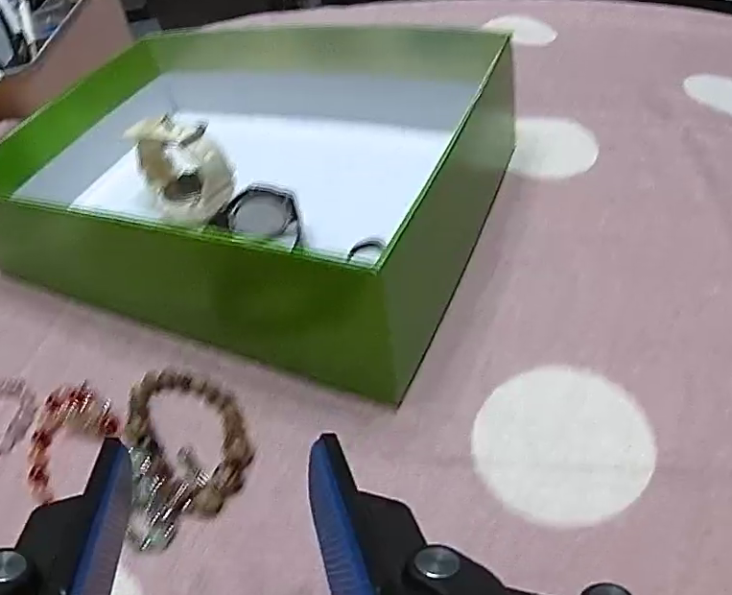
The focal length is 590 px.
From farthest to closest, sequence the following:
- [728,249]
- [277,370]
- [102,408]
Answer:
[728,249]
[277,370]
[102,408]

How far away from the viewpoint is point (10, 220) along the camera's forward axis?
26.5 centimetres

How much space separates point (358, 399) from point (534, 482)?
79 mm

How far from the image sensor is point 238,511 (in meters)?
0.205

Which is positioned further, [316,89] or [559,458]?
[316,89]

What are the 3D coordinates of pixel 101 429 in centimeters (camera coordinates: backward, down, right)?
(-22.7, 5.7, -11.0)

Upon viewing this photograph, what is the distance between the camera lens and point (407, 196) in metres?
0.326

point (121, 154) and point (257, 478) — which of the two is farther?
point (121, 154)

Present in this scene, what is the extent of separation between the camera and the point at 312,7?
189.6cm

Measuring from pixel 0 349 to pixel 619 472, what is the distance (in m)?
0.308

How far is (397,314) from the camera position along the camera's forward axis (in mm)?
202

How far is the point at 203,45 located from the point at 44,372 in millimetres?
259

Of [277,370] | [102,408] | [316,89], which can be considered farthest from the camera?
[316,89]

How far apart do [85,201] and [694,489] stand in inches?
15.36

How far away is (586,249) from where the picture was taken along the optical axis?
0.283m

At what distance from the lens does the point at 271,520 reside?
202 mm

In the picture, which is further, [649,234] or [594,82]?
[594,82]

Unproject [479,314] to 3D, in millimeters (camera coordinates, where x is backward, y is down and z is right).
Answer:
(-262, 7, 51)

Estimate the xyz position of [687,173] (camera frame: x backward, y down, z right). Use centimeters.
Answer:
(-31.8, -7.3, 20.1)

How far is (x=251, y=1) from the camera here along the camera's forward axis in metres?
1.659

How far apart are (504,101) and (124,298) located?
0.221m

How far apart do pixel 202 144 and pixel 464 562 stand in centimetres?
27.2

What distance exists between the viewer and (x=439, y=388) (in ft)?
0.776
